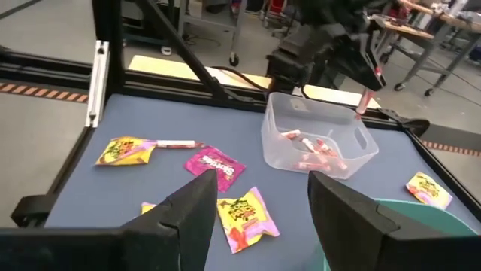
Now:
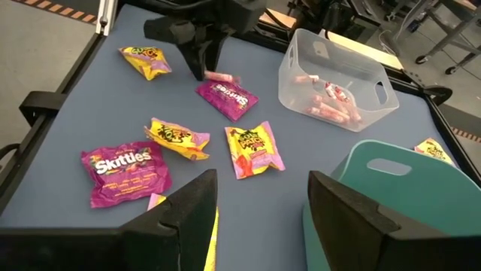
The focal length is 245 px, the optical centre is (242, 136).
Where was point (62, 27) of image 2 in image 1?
[57, 110]
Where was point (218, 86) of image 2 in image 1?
[204, 159]
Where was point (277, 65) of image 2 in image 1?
[258, 127]
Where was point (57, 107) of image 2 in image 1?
[48, 209]
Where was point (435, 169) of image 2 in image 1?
[424, 214]
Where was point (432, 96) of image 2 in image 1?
[412, 129]
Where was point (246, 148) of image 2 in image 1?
[237, 219]
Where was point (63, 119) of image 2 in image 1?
[54, 221]
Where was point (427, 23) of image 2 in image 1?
[395, 54]
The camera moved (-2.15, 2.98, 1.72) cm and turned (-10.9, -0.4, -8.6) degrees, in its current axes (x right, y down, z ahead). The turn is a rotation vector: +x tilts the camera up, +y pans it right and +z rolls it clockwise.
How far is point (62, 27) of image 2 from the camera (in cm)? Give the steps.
In image 1: (57, 110)
Lens distortion: small
Corrected for the turn = (57, 110) rotated by (10.9, 0.4, 8.6) degrees = (60, 33)
Parallax in y = 33 − 27 = 6 px, too small to triangulate
Depth ≈ 144.3 cm
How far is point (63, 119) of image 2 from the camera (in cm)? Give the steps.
In image 1: (54, 221)
Lens distortion: small
Corrected for the turn = (54, 221) rotated by (10.9, 0.4, 8.6) degrees = (56, 144)
Parallax in y = 144 − 119 = 25 px
Pixels from centre = 144 − 136 = 8 px
Depth = (focal length × move down − pixels from centre × move ahead) / parallax = (245 × 2.98 − 8 × 1.72) / 25 = (730.1 − 13.76) / 25 = 716.34 / 25 = 28.7 cm
